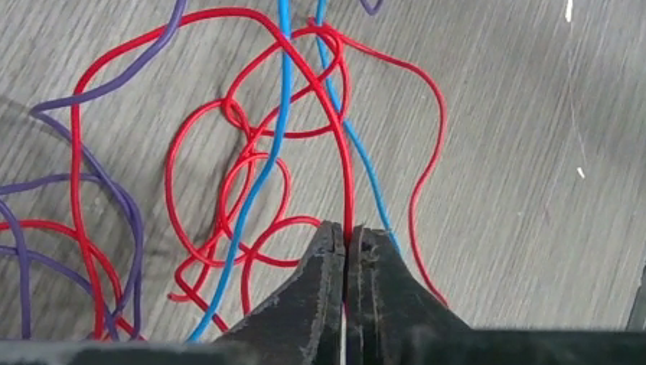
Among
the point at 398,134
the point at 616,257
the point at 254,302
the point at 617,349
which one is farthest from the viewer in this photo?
the point at 616,257

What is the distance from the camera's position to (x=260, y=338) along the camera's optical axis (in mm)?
79

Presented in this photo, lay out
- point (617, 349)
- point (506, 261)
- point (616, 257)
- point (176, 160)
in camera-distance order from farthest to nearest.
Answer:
point (616, 257), point (506, 261), point (176, 160), point (617, 349)

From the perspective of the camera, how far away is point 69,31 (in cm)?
16.9

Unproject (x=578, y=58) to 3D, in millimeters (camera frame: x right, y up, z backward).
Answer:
(131, 64, -308)

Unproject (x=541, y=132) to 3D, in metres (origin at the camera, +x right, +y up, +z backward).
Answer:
(0.106, 0.025, -0.296)

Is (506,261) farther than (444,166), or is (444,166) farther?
(506,261)

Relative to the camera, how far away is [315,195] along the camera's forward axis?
0.727ft

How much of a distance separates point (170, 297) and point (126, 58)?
72 mm

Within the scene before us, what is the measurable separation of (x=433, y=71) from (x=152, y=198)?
12.4 cm

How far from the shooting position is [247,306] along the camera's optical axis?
0.208 meters

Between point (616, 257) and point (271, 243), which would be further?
point (616, 257)

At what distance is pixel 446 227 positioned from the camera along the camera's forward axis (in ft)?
0.865

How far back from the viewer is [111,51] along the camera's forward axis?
6.93 inches

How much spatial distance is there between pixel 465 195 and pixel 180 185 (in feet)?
0.424

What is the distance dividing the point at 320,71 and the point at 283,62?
17 mm

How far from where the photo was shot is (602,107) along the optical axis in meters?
0.326

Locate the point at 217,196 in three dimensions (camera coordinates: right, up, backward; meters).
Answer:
(-0.033, -0.004, -0.200)

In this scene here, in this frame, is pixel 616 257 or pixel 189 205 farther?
pixel 616 257

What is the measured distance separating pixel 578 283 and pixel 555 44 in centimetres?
12.9

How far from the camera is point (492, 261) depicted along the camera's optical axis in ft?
0.933

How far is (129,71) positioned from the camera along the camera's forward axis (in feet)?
0.589

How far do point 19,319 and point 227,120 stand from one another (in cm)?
8.0
